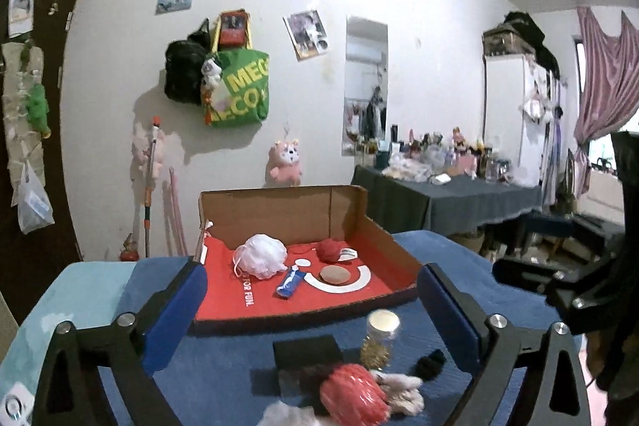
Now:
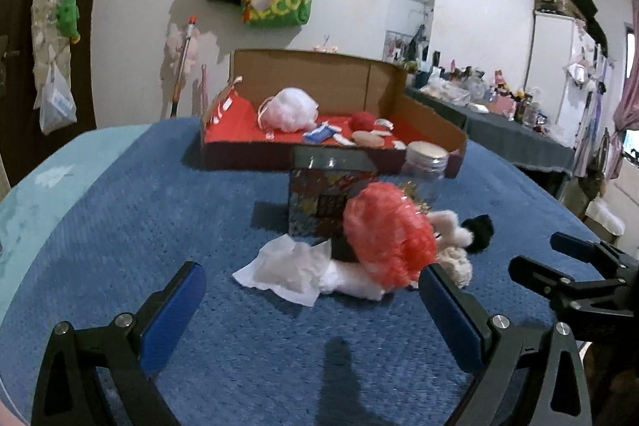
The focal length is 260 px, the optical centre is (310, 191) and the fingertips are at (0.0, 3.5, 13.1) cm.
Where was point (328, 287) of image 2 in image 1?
out of view
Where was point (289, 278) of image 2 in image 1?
out of view
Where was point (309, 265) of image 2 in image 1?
[301, 424]
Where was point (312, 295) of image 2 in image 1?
out of view
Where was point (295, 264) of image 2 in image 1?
[291, 425]
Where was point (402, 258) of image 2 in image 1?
[363, 421]
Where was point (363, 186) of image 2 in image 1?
[332, 371]
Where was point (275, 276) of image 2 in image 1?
out of view
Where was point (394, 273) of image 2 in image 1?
out of view
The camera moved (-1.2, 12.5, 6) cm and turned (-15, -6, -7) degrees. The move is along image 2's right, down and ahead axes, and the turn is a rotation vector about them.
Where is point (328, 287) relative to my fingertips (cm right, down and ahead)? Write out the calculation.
Match in image 1: out of view, so can't triangulate
Estimated depth ~ 16.0 cm
Right of the camera ~ 1.2 cm
Down from the camera ~ 6.3 cm
Offset = (right, down, depth) - fingertips = (1.2, 6.3, 16.0) - (0.0, 3.5, 13.1) = (1.2, 2.8, 2.9) cm
Between the fingers? no
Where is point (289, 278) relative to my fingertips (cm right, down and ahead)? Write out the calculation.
Match in image 1: out of view, so can't triangulate
Estimated depth ~ 15.9 cm
Right of the camera ~ -1.3 cm
Down from the camera ~ 5.6 cm
Offset = (right, down, depth) - fingertips = (-1.3, 5.6, 15.9) - (0.0, 3.5, 13.1) = (-1.3, 2.1, 2.8) cm
Between the fingers? no
